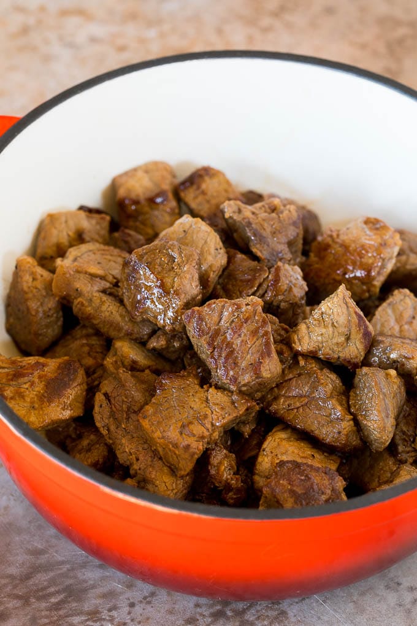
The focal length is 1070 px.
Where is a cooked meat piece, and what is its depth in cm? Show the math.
Location: (131, 434)
Edge pixels: (110, 376), (162, 495)
Size in pixels = √((162 - 110)² + (495 - 376)²) = 130 px
True size ≈ 5.6 cm
Distance from the camera = focal length · true size / size in pixels = 1070 · 5.6 / 130 = 46.1 cm
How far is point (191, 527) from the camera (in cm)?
38.5
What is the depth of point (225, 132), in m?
0.588
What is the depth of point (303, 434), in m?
0.461
